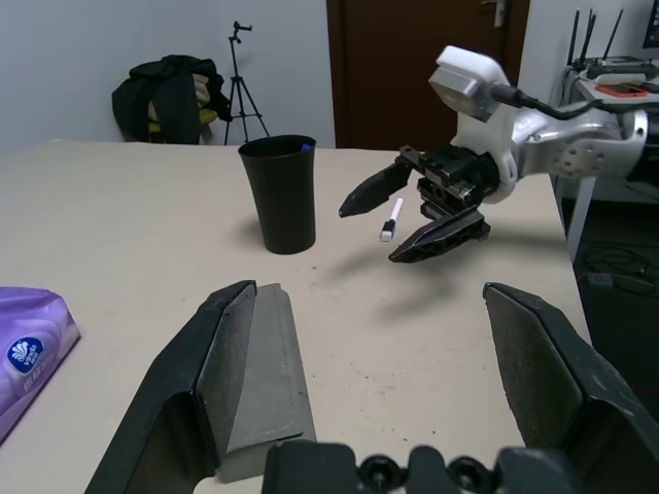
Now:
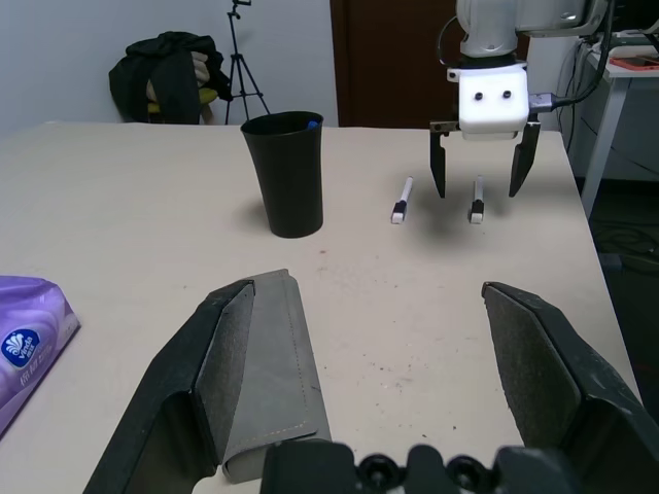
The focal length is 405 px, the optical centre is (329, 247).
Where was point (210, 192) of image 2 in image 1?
[208, 210]
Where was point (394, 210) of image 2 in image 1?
[384, 228]
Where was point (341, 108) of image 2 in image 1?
[338, 130]
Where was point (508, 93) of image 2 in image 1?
moved
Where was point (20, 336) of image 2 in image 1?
[25, 343]
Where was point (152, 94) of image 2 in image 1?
[154, 114]
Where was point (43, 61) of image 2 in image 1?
[49, 82]
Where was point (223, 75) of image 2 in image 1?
[224, 97]
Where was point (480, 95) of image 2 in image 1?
moved
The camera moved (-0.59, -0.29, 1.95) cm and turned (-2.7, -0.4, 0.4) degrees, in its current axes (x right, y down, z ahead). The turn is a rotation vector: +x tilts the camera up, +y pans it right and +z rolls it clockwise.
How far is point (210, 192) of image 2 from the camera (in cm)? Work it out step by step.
Match in image 1: (208, 210)
Lens distortion: small
With the camera's turn undone = (208, 210) rotated by (2.7, 0.4, -0.4) degrees = (210, 192)
Parallax in x = 210 − 210 = 0 px, too small to triangulate
Estimated depth ≈ 55.2 cm
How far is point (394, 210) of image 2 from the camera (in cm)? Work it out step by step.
Match in image 1: (384, 228)
Lens distortion: small
With the camera's turn undone = (384, 228) rotated by (2.7, 0.4, -0.4) degrees = (387, 208)
Parallax in x = 387 − 394 = -7 px, too small to triangulate
Estimated depth ≈ 44.1 cm
